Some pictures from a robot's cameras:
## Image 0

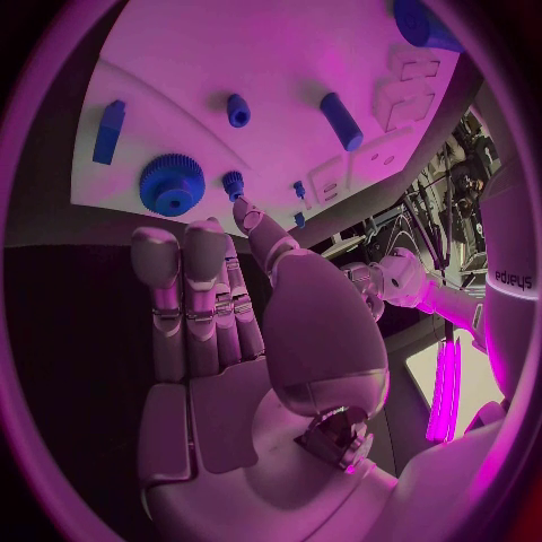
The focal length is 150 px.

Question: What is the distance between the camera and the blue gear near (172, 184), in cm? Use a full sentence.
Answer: The range from the camera to the blue gear near (172, 184) is 9.8 centimeters.

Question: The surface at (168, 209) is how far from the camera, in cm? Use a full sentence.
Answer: The distance between the camera and the surface at (168, 209) comes out to 11.3 centimeters.

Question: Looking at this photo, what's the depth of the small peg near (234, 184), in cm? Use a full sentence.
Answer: In this image, the depth of the small peg near (234, 184) is roughly 14.2 centimeters.

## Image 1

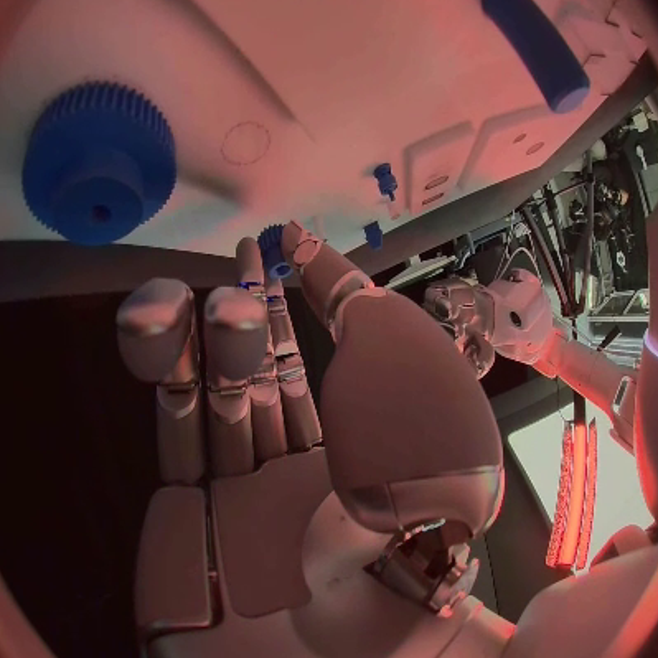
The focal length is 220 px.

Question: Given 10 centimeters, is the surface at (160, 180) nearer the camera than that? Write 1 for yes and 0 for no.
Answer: 1

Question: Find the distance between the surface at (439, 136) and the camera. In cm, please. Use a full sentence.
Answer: The surface at (439, 136) sits 11.8 centimeters from the camera.

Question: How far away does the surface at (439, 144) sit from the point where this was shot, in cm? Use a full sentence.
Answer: Judging by eye, the surface at (439, 144) is 12.1 centimeters from the camera.

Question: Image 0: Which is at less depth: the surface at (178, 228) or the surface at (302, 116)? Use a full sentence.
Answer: Of the surface at (178, 228) and the surface at (302, 116), nearest the camera position is the surface at (302, 116).

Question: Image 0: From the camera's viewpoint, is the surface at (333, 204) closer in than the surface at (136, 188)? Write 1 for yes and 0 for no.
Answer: 0

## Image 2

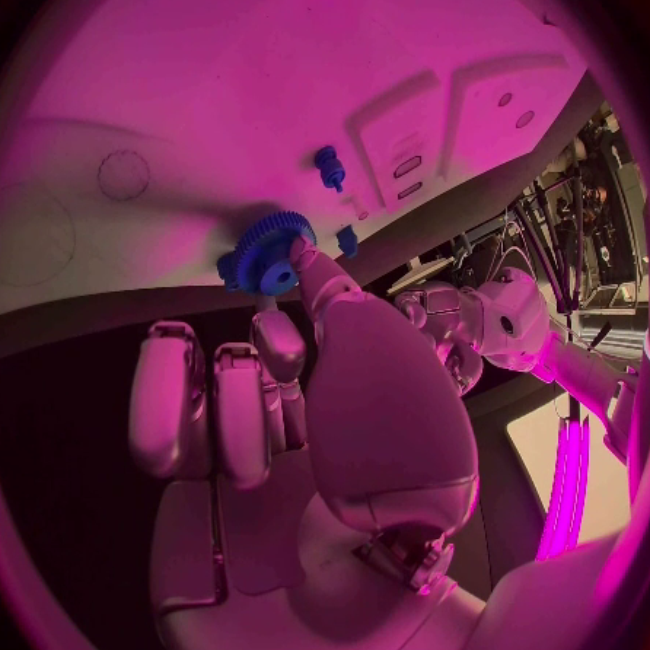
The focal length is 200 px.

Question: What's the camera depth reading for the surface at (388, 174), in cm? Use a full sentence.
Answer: The distance from the camera to the surface at (388, 174) is 12.3 centimeters.

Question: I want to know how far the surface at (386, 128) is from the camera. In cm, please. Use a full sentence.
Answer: The distance between the camera and the surface at (386, 128) comes out to 8.4 centimeters.

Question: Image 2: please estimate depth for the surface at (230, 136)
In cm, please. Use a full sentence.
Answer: The estimated depth of the surface at (230, 136) from the camera is 6.2 centimeters.

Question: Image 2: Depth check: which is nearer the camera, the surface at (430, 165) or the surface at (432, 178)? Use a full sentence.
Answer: Between the surface at (432, 178) and the surface at (430, 165), the nearer to the camera turns out to be the surface at (430, 165).

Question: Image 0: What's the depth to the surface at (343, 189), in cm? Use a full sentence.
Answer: The surface at (343, 189) has a depth from the camera of 24.9 centimeters.

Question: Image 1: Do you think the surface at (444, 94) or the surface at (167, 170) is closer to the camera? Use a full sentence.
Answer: For the surface at (444, 94) versus the surface at (167, 170), closer to the camera is the surface at (167, 170).

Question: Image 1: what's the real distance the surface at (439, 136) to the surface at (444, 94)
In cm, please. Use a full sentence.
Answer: The distance from the surface at (439, 136) to the surface at (444, 94) is 3.6 centimeters.

